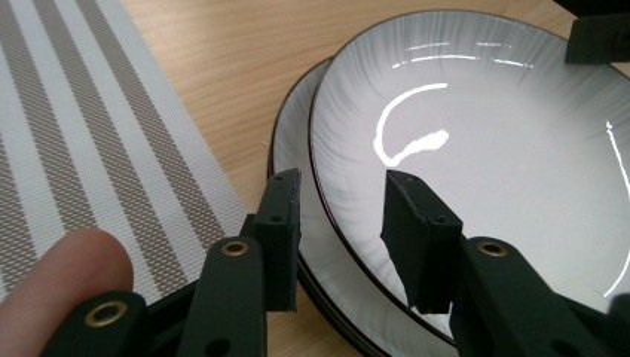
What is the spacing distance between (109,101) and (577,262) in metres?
0.252

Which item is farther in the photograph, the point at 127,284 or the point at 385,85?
the point at 385,85

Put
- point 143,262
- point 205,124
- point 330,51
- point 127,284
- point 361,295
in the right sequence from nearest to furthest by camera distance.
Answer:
point 127,284 → point 361,295 → point 143,262 → point 205,124 → point 330,51

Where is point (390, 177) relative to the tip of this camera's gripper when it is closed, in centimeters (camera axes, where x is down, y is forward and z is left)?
(-0.8, -2.2, -1.2)

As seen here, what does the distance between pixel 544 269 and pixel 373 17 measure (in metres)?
0.239

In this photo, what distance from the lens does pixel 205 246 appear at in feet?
0.475

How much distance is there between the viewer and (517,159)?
7.22 inches

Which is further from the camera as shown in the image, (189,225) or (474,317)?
(189,225)

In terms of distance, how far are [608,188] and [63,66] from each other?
12.10 inches

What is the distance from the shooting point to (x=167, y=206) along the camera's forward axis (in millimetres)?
151

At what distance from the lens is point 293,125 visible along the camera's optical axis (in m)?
0.143

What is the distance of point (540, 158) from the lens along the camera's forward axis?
183 mm

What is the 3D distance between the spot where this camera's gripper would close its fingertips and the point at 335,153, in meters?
0.043

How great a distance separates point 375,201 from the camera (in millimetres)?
155

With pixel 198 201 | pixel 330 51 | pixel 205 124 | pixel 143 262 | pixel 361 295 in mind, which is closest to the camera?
pixel 361 295

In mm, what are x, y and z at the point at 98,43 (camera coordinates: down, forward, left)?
(-83, 197, 133)

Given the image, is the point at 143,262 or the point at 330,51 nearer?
the point at 143,262

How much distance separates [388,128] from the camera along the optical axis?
181mm

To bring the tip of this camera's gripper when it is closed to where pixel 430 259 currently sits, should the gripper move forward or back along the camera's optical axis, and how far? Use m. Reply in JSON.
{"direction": "back", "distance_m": 0.041}

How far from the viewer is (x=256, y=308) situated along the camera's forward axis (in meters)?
0.051

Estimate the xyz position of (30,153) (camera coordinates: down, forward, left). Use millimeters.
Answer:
(-12, 150, 133)

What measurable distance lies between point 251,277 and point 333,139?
0.105 metres

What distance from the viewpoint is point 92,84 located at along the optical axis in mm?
179

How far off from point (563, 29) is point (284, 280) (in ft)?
1.509

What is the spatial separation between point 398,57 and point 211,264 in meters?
0.164

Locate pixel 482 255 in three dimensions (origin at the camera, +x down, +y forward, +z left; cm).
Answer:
(1.5, 6.4, -3.3)

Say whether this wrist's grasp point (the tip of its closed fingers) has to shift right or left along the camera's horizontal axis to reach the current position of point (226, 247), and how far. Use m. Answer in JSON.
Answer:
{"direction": "left", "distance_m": 0.028}
